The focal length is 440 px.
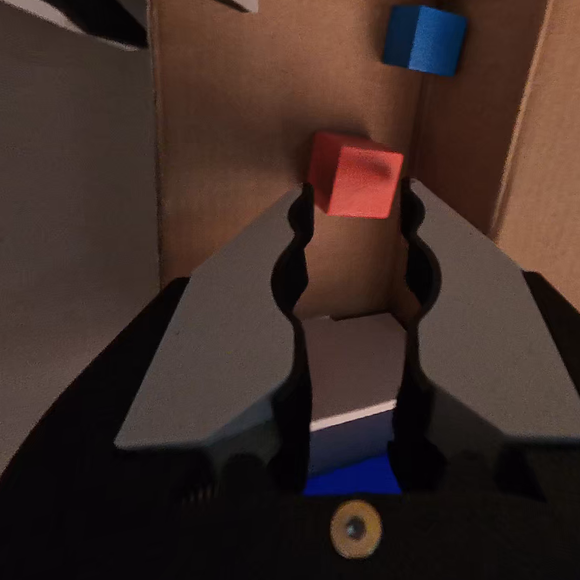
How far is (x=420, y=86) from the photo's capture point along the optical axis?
159 millimetres

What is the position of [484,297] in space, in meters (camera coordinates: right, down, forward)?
(0.041, 0.001, 0.084)

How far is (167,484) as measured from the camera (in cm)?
6.7

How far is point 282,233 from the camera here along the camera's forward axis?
0.11 m

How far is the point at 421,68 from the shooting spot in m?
0.14

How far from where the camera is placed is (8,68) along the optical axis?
0.415 ft

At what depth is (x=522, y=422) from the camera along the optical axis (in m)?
0.06

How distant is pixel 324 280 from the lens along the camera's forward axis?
194mm

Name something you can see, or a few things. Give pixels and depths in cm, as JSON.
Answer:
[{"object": "blue cube", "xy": [424, 41], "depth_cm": 13.1}, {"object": "red cube", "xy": [354, 179], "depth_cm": 14.2}, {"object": "box floor", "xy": [236, 100], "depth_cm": 14.5}]

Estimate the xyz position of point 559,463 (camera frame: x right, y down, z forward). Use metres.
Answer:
(0.038, 0.024, 0.059)

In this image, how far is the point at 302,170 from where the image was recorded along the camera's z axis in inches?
6.47
